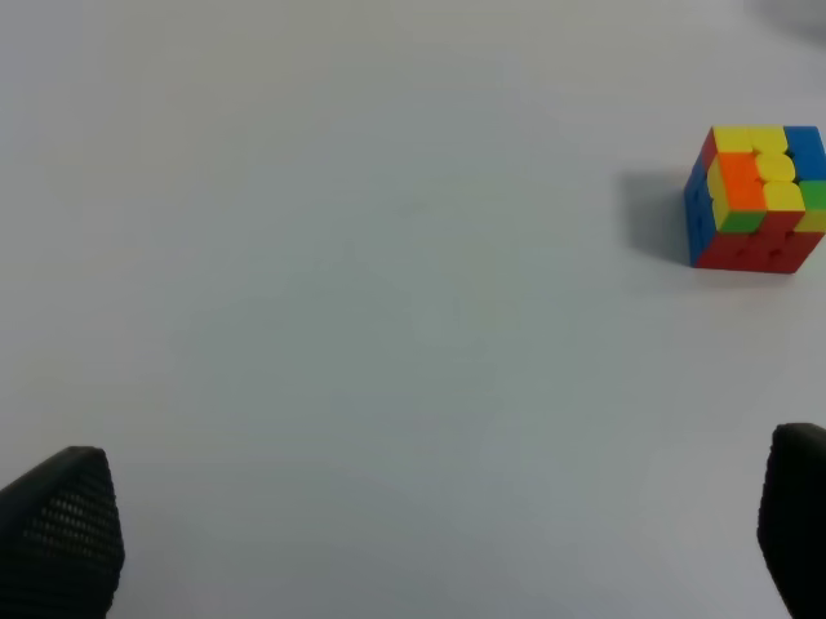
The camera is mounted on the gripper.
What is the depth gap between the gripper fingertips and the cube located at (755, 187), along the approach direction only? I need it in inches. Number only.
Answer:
11.0
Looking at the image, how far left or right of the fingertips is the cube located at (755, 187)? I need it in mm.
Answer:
right 165
